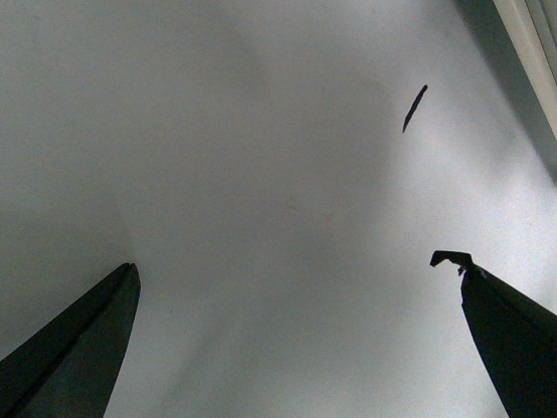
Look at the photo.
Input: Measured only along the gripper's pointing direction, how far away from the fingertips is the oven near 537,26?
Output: 74 mm forward.
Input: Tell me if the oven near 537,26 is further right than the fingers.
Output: Yes.
